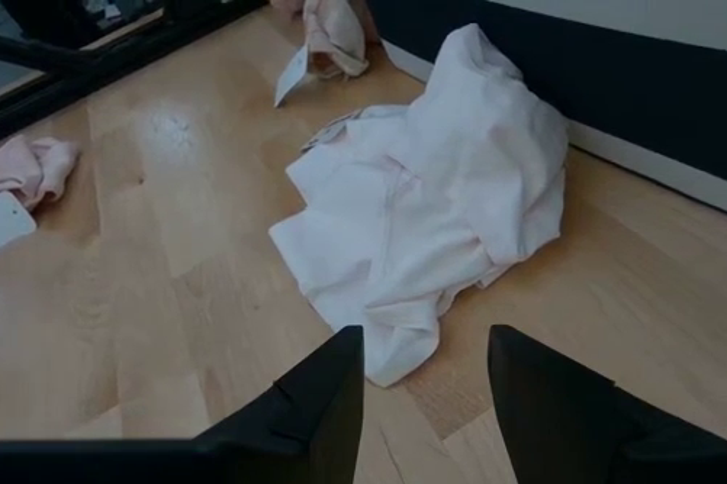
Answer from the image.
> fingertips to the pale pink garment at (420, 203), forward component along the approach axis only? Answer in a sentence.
The gripper's remaining advance to be level with the pale pink garment is 118 millimetres.
